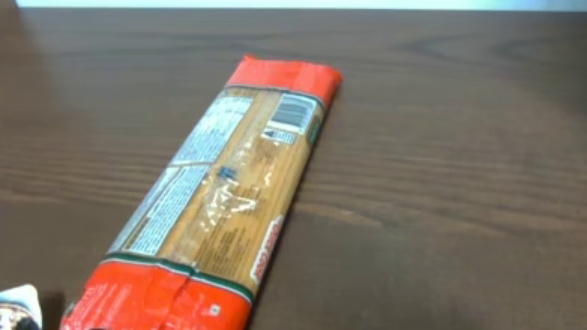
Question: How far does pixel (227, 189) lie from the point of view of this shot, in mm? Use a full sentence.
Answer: The camera sees pixel (227, 189) at a depth of 304 mm.

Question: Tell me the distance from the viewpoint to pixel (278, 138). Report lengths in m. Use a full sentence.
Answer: Pixel (278, 138) sits 0.344 m from the camera.

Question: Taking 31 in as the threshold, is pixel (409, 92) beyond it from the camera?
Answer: nope

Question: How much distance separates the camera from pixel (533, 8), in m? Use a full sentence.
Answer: From the viewpoint of this photo, pixel (533, 8) is 0.528 m away.

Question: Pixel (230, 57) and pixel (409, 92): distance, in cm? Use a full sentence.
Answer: Pixel (409, 92) lies at a distance from pixel (230, 57) of about 19.2 cm.

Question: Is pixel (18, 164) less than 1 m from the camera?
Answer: yep

